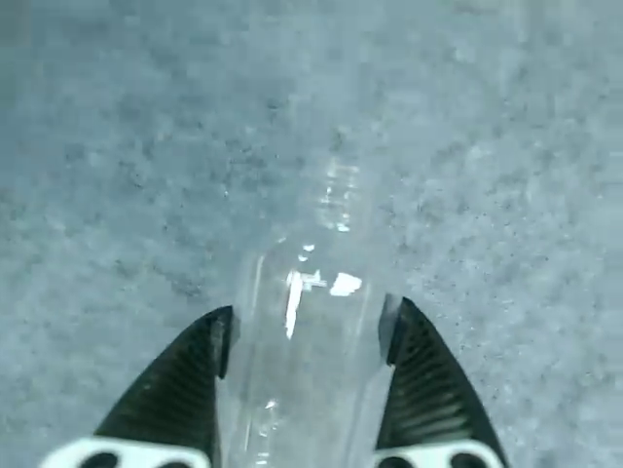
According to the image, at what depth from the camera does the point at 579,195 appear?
0.489 feet

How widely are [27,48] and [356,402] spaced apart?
153mm

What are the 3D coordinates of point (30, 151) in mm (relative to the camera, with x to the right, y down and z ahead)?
(-90, -25, 135)

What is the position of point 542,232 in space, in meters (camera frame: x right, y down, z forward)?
(0.076, -0.001, 0.152)

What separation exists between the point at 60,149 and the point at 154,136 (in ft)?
0.095

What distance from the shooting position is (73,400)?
0.159 metres

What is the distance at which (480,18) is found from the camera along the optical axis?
13.2 centimetres

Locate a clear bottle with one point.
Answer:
(311,283)

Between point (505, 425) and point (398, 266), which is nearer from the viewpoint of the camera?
point (398, 266)

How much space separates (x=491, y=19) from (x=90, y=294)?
15.5 cm

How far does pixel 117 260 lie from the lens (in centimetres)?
14.6

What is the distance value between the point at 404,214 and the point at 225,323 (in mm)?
69

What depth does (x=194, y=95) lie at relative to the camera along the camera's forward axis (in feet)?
0.436

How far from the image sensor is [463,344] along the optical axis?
0.163 m

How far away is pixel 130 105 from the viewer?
13.3cm

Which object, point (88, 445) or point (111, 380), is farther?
point (111, 380)

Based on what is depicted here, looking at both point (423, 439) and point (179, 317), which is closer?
point (423, 439)

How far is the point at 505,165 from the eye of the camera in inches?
5.68
